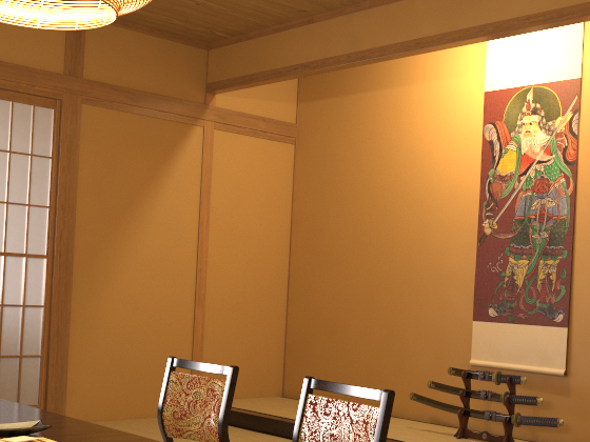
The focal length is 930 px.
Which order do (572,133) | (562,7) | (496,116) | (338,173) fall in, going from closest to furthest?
1. (562,7)
2. (572,133)
3. (496,116)
4. (338,173)

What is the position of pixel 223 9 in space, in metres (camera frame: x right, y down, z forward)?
(-0.42, -1.24, 5.58)

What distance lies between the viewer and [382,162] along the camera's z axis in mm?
6215

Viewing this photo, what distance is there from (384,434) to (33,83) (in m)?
3.31

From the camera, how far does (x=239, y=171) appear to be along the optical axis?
652cm

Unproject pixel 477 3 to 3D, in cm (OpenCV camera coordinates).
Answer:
(91, -108, 471)

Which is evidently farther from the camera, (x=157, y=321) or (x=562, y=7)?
(x=157, y=321)

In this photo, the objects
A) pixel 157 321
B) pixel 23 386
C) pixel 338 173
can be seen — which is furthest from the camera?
pixel 23 386

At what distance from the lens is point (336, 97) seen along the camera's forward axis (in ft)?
21.6

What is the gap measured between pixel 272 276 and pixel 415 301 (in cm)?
123

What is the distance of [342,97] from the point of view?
258 inches

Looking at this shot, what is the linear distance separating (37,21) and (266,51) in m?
2.93

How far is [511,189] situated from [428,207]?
62 centimetres

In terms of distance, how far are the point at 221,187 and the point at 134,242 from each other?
80 centimetres

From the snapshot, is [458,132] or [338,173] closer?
[458,132]

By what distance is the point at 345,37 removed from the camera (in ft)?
17.7

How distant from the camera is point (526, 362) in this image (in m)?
5.24

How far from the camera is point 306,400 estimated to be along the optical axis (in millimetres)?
3543

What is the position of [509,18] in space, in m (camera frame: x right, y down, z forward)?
(1.03, -0.97, 4.56)

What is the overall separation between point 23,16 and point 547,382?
11.3 feet

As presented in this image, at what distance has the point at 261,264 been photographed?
21.8 feet

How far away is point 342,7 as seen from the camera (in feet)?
17.8
